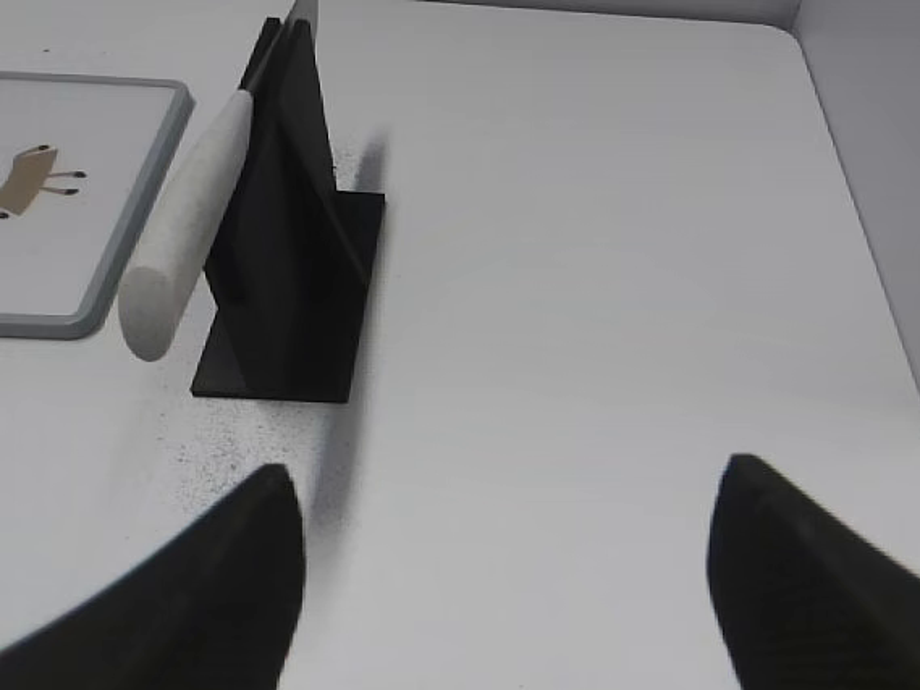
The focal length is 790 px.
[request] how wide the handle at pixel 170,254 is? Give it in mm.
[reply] It's about 22 millimetres across.
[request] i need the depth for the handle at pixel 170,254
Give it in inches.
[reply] The depth is 10.4 inches.
